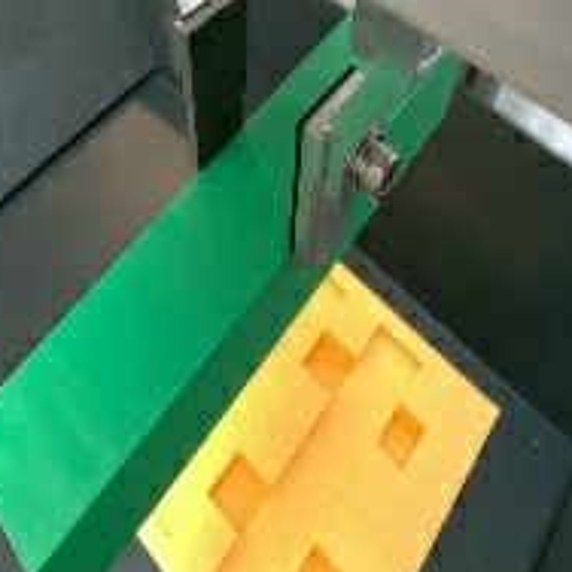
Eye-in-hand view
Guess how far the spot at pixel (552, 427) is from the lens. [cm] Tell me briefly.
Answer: About 42.7 cm from the camera.
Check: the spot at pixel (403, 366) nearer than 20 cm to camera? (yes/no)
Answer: no
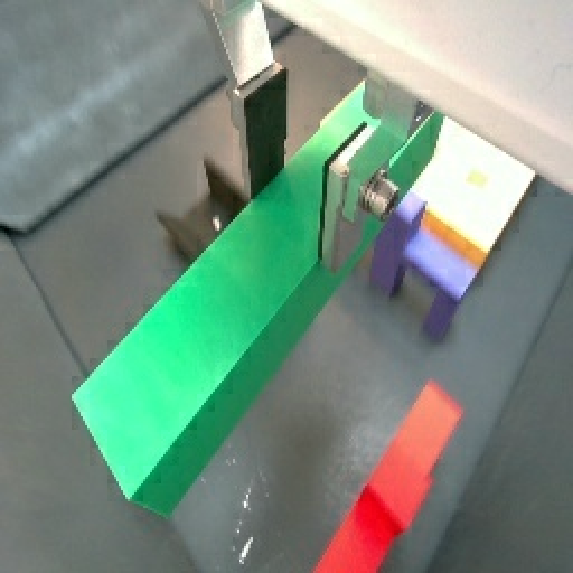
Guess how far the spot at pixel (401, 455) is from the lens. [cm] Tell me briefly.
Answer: About 23.6 cm from the camera.
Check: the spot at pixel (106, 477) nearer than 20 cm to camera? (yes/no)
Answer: no
